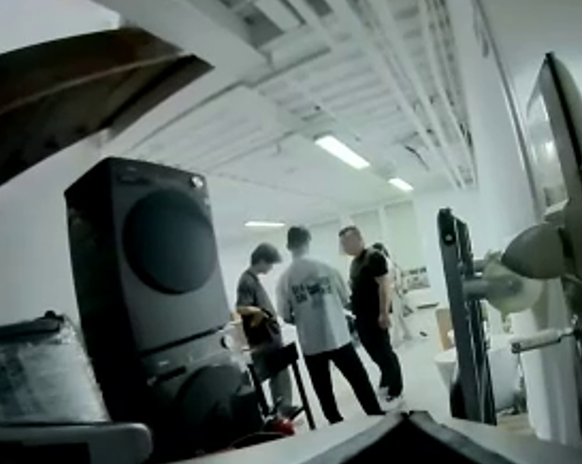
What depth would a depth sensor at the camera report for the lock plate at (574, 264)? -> ~0.15 meters
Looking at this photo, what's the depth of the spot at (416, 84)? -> ~2.04 meters
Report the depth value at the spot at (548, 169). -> ~0.18 meters
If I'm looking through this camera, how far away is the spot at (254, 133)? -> ~3.09 meters
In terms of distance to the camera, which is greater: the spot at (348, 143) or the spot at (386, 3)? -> The spot at (348, 143)
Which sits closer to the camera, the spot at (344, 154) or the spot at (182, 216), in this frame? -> The spot at (182, 216)
